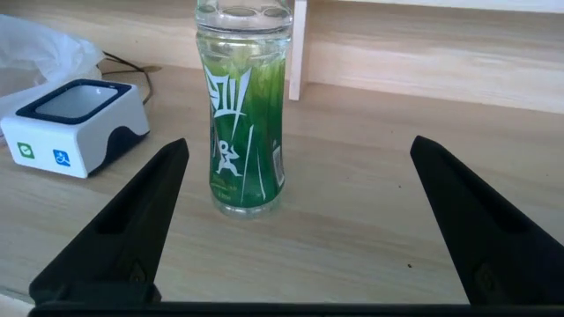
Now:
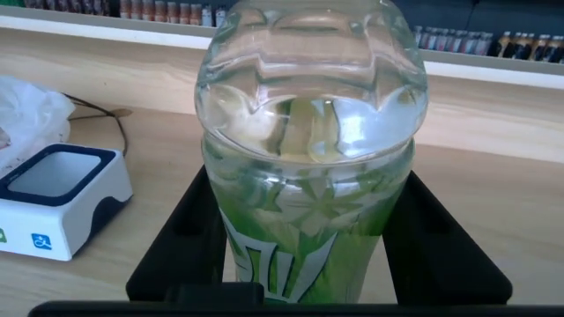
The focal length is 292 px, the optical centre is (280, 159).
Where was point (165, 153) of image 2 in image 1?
[185, 101]
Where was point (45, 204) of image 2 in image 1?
[62, 122]
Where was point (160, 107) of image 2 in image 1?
[187, 64]
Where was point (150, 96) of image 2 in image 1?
[177, 53]
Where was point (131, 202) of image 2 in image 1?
[149, 137]
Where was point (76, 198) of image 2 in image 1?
[90, 119]
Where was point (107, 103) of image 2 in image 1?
[139, 61]
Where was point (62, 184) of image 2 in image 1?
[81, 110]
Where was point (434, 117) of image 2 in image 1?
[471, 67]
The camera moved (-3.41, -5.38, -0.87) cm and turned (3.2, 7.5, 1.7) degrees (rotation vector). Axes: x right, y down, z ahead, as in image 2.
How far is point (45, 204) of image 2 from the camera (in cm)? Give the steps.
Match in image 1: (62, 122)
Lens distortion: small
Corrected for the turn = (62, 122) rotated by (-3.2, -7.5, -1.7) degrees = (-4, 143)
Parallax in y = 143 - 204 = -61 px
Pixels from centre = 143 - 159 = -16 px
Depth = (focal length * move down - pixels from centre * move ahead) / parallax = (292 * (-5.38) - (-16) * (-0.87)) / (-61) = (-1570.96 - 13.92) / (-61) = -1584.88 / (-61) = 26.0 cm
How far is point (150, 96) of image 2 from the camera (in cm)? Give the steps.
Match in image 1: (177, 53)
Lens distortion: small
Corrected for the turn = (177, 53) rotated by (-3.2, -7.5, -1.7) degrees = (131, 69)
Parallax in y = 69 - 96 = -27 px
Pixels from centre = 69 - 159 = -90 px
Depth = (focal length * move down - pixels from centre * move ahead) / parallax = (292 * (-5.38) - (-90) * (-0.87)) / (-27) = (-1570.96 - 78.3) / (-27) = -1649.26 / (-27) = 61.1 cm
